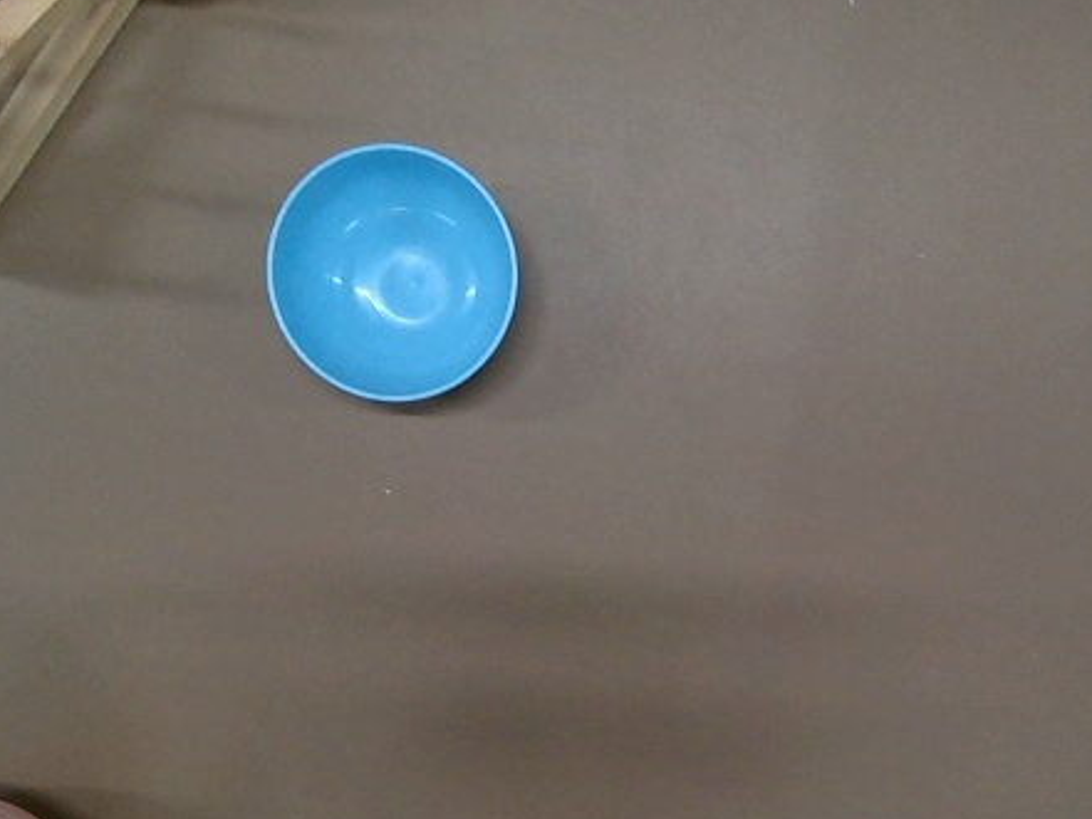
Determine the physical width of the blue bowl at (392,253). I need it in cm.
I'd estimate 13.3 cm.
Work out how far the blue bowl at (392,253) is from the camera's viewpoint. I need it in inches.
I'd say 21.4 in.
